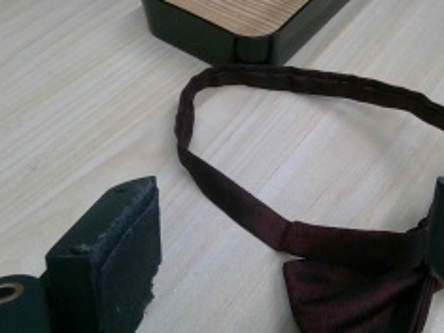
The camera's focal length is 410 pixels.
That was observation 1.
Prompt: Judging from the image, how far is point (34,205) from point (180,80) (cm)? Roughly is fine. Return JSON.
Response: {"answer_cm": 10}

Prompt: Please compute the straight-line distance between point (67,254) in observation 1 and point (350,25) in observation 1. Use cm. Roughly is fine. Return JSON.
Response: {"answer_cm": 25}

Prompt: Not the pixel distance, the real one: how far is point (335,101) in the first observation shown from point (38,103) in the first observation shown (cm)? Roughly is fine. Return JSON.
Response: {"answer_cm": 16}

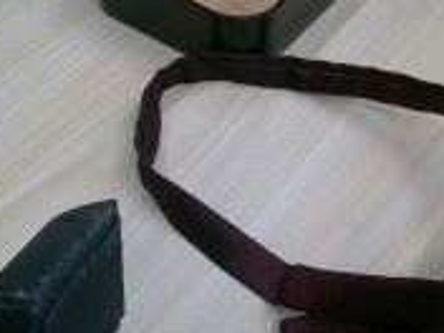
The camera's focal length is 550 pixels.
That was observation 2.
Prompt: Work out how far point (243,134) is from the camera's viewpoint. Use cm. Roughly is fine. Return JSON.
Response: {"answer_cm": 22}

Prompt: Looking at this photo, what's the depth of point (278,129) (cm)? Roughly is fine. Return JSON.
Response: {"answer_cm": 22}

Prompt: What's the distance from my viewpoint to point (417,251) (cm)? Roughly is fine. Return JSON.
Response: {"answer_cm": 18}

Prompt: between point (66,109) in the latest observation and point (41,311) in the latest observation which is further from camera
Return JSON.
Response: {"answer": "point (66,109) in the latest observation"}

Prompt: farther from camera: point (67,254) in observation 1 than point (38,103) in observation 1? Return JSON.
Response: {"answer": false}

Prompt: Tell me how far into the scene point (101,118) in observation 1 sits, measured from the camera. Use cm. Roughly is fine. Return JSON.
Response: {"answer_cm": 23}

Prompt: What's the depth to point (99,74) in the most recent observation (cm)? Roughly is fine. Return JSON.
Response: {"answer_cm": 24}

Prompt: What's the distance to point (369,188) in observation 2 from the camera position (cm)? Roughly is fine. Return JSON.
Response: {"answer_cm": 20}

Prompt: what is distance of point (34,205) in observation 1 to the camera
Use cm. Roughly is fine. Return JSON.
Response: {"answer_cm": 20}

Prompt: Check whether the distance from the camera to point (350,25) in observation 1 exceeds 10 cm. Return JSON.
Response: {"answer": true}

